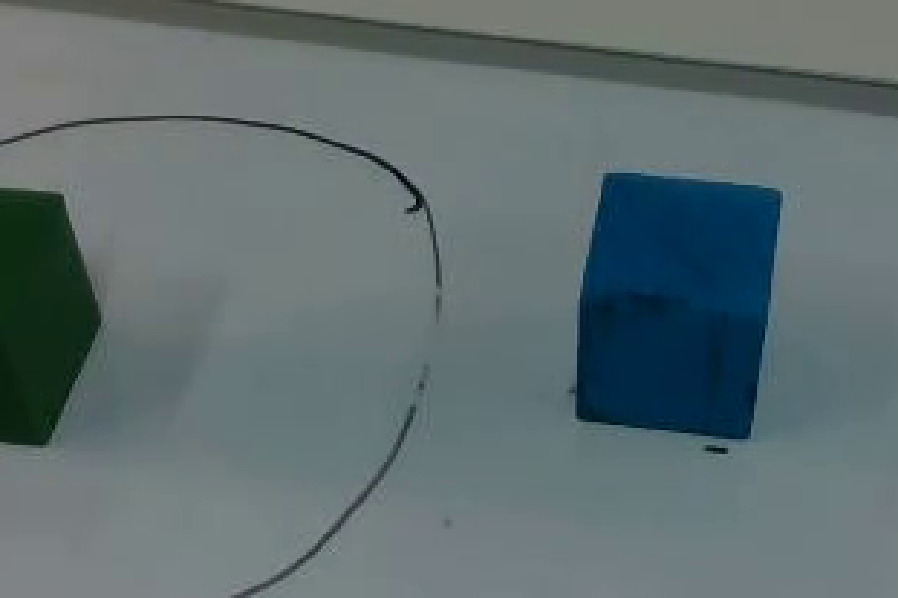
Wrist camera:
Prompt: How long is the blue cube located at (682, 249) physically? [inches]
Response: Maybe 2.7 inches.

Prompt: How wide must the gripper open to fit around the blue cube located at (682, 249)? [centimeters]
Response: Somewhere near 4.7 centimeters.

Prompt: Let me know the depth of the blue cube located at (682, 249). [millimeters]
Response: It's 459 millimeters away.

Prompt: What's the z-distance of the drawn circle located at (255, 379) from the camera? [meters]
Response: It's about 0.500 meters away.

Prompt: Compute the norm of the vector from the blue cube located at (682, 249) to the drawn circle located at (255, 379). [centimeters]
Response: 13.0 centimeters or so.

